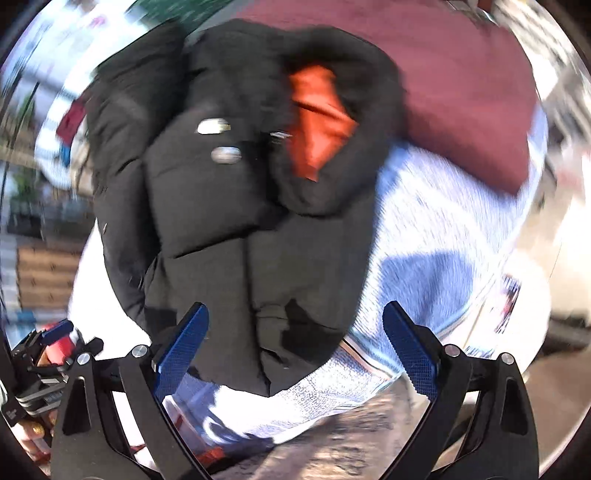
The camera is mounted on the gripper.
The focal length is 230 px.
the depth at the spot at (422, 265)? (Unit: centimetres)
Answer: 20.2 cm
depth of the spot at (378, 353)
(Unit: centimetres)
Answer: 20.2 cm
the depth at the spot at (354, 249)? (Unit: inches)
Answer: 7.4 in
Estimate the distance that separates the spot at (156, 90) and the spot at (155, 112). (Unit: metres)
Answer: 0.037 m
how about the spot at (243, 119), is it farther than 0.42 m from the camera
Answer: no
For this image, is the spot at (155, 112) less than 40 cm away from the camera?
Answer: yes
